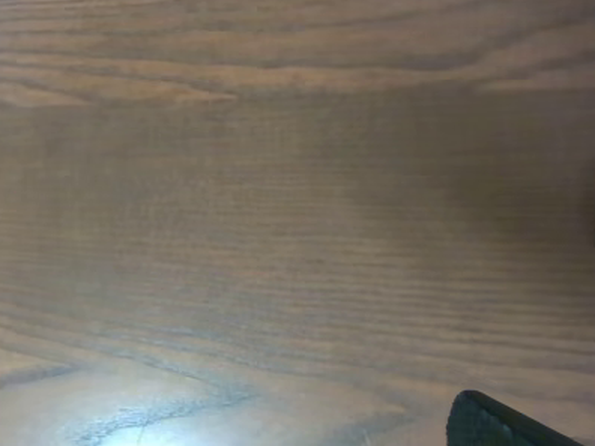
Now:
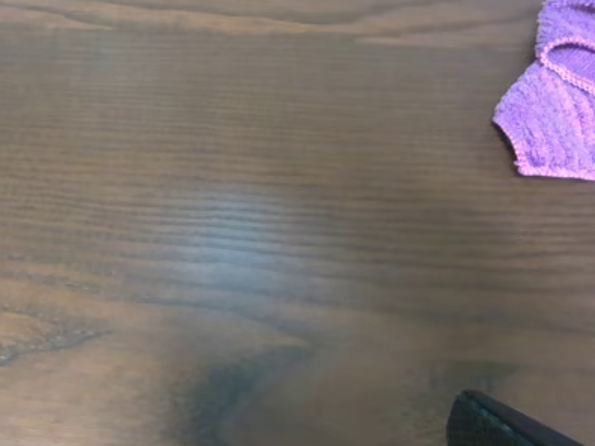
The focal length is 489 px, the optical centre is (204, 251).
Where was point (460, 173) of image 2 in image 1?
[569, 249]
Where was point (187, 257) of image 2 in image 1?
[312, 335]
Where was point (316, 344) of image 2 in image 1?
[415, 413]
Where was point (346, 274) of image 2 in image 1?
[445, 353]
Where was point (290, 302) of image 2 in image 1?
[396, 377]
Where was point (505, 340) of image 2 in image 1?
[584, 419]
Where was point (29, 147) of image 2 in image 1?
[181, 233]
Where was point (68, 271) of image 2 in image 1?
[224, 345]
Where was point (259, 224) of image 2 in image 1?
[371, 305]
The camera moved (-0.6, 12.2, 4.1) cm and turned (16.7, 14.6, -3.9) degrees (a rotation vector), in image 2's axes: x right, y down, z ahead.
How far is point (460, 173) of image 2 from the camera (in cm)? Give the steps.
Match in image 1: (569, 249)
Lens distortion: small
Corrected for the turn = (569, 249) rotated by (-16.7, -14.6, 3.9) degrees = (409, 405)
Shift in y = 405 − 173 = 232 px
Pixels from centre = 405 − 251 = 154 px
Depth = (focal length × move down − pixels from centre × move ahead) ÷ shift = (489 × 12.2 − 154 × 4.1) ÷ 232 = (5965.8 − 631.4) ÷ 232 = 5334.4 ÷ 232 = 23.0 cm
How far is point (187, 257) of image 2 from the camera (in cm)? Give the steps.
Match in image 1: (312, 335)
Lens distortion: small
Corrected for the turn = (312, 335) rotated by (-16.7, -14.6, 3.9) degrees = (178, 495)
Shift in y = 495 − 257 = 238 px
Pixels from centre = 495 − 251 = 244 px
Depth = (focal length × move down − pixels from centre × move ahead) ÷ shift = (489 × 12.2 − 244 × 4.1) ÷ 238 = (5965.8 − 1000.4) ÷ 238 = 4965.4 ÷ 238 = 20.9 cm
